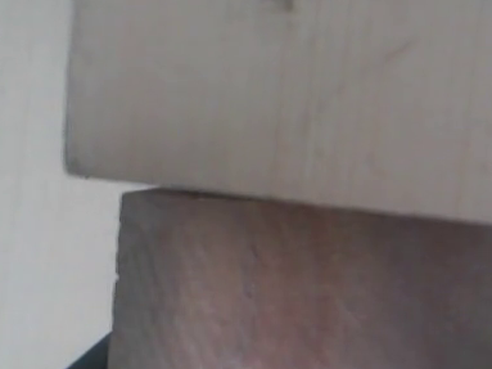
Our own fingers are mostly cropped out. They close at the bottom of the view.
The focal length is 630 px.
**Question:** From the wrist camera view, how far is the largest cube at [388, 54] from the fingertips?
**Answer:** approx 6.8 cm

